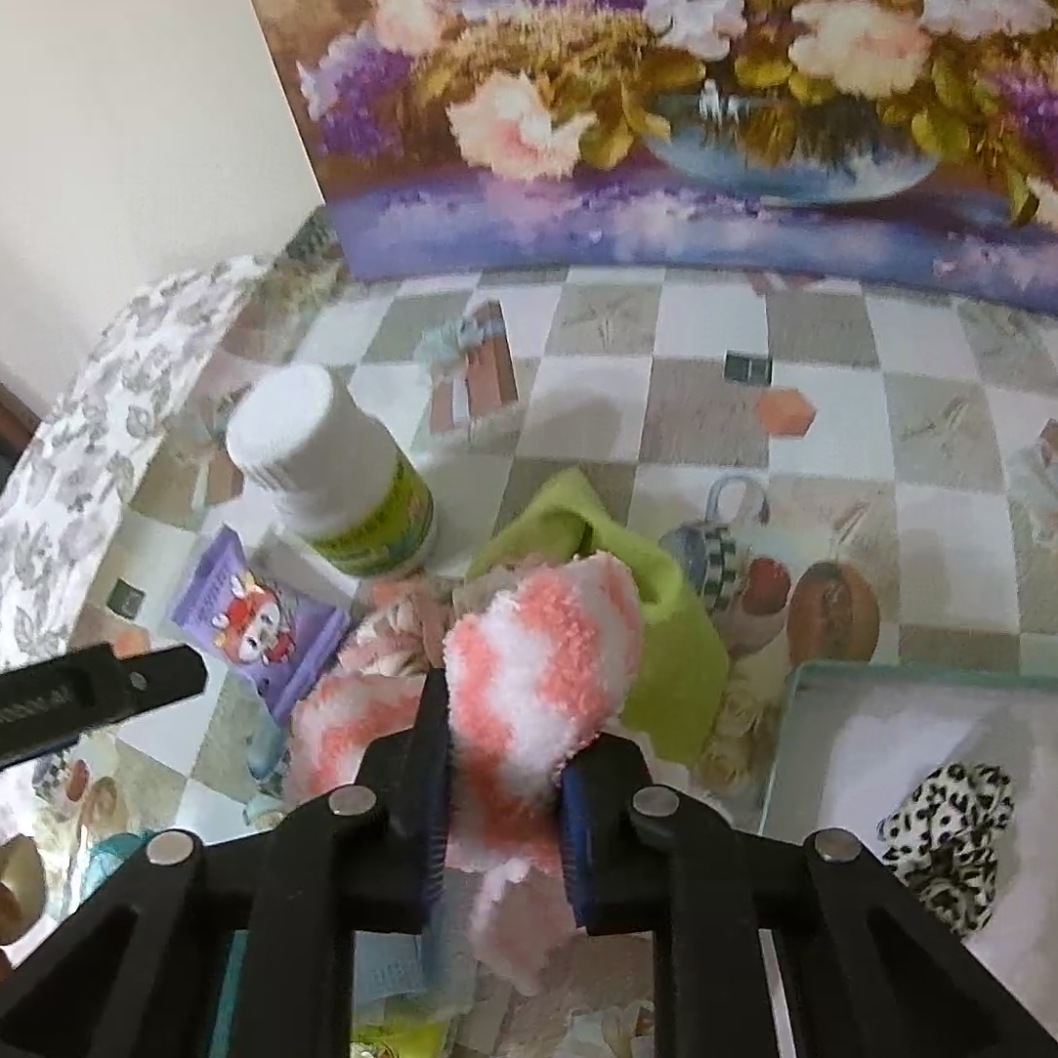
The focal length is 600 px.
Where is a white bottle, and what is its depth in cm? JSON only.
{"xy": [338, 476], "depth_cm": 22.2}
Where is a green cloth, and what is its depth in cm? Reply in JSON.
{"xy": [670, 652], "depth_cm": 20.8}
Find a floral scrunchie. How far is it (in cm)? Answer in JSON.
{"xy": [402, 622], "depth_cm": 24.9}
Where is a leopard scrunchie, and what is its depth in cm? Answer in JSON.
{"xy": [949, 827], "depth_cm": 13.4}
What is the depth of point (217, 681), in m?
0.289
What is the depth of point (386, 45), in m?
0.274
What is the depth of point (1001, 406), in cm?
22.5
